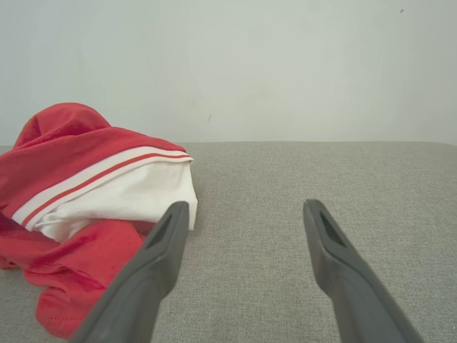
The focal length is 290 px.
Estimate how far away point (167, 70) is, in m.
0.61
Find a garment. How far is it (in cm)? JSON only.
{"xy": [54, 206], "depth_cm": 21.0}
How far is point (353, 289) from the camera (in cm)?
7.3
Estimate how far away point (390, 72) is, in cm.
58.9
